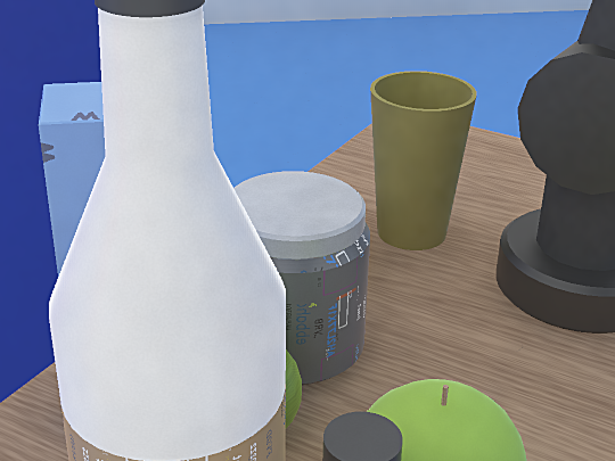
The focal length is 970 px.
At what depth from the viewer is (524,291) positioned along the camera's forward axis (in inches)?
24.70

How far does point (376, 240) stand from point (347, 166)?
123 millimetres

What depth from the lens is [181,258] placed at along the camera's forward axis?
28.2 cm

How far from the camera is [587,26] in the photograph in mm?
567

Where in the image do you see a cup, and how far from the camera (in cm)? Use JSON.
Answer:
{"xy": [418, 154], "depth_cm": 65.8}

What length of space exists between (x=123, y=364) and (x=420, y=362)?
0.33 meters

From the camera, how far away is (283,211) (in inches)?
21.35

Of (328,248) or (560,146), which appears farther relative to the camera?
(560,146)

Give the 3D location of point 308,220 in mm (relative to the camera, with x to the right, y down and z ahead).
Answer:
(0, -6, 534)

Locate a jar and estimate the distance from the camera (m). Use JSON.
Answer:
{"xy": [314, 264], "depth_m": 0.527}

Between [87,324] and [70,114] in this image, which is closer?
[87,324]

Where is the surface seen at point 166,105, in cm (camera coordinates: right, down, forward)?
(-3.9, -3.4, 26.9)

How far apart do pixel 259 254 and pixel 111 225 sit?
0.157 ft

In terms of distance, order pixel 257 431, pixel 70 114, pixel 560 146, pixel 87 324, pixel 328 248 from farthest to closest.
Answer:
pixel 560 146
pixel 328 248
pixel 70 114
pixel 257 431
pixel 87 324

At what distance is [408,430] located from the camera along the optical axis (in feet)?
1.41

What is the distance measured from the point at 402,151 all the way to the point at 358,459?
336 mm

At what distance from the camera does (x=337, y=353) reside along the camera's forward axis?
1.843ft

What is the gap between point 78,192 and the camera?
17.66 inches

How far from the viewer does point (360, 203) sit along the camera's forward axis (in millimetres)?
552
